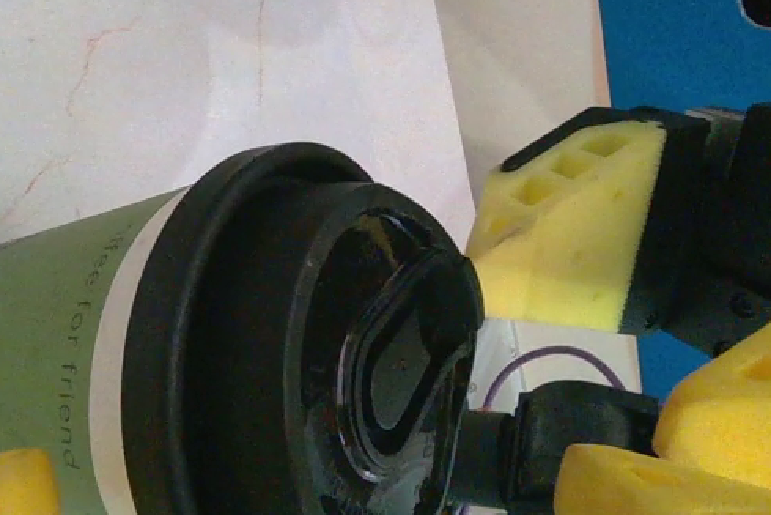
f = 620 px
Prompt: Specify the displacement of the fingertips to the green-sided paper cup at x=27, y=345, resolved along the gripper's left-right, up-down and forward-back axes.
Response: 4.8 cm left, 1.1 cm up, 1.9 cm forward

